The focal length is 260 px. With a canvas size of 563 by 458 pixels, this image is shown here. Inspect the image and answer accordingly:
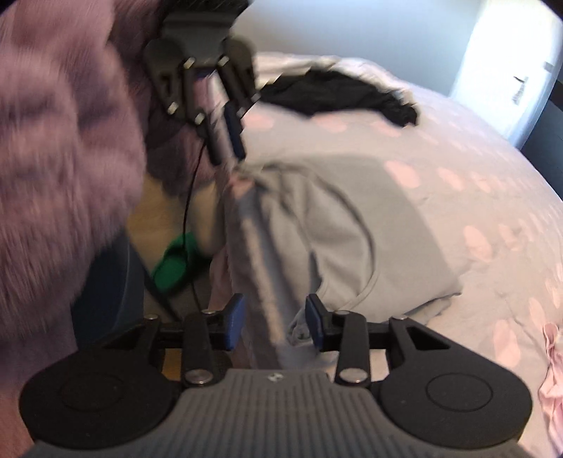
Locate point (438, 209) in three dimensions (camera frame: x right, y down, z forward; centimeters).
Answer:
(24.0, -3.9, 33.6)

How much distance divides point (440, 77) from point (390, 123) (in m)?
2.561

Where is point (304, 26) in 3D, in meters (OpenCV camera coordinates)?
(0.195, -1.508, 1.447)

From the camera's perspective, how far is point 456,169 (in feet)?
1.478

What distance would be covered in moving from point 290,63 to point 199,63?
413 millimetres

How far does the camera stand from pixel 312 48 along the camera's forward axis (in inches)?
63.22

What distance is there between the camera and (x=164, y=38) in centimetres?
18.3

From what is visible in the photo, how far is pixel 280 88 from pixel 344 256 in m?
0.386

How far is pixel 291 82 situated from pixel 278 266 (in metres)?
0.417

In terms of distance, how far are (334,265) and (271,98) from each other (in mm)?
375

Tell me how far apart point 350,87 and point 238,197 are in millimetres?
435

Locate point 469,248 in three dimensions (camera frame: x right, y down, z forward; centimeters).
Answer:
(27.0, 1.7, 29.6)

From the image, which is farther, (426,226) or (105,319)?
(426,226)

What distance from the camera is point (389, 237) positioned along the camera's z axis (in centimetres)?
27.6

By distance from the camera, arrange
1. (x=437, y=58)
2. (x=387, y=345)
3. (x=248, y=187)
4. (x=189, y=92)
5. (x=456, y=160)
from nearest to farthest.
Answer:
(x=387, y=345) < (x=189, y=92) < (x=248, y=187) < (x=456, y=160) < (x=437, y=58)

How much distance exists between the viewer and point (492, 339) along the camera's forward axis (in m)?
0.208

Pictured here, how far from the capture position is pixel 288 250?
0.789 ft

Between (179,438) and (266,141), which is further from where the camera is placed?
(266,141)

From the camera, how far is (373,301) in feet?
0.711

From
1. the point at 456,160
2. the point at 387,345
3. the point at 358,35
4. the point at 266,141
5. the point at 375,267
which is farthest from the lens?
the point at 358,35

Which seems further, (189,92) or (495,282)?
(495,282)

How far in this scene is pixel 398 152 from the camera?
1.382 feet

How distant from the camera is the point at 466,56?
5.786ft
